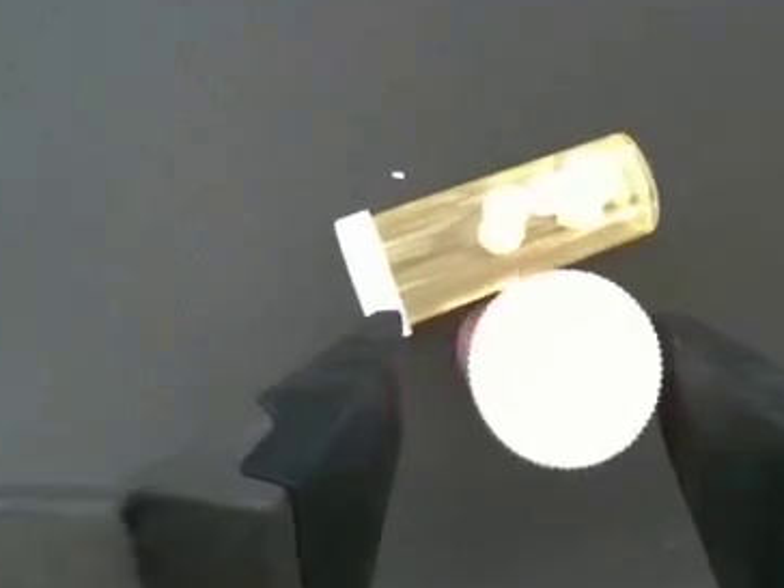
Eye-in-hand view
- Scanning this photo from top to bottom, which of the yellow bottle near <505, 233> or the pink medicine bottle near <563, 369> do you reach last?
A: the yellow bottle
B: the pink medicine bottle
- B: the pink medicine bottle
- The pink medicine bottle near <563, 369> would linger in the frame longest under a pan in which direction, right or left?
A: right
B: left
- A: right
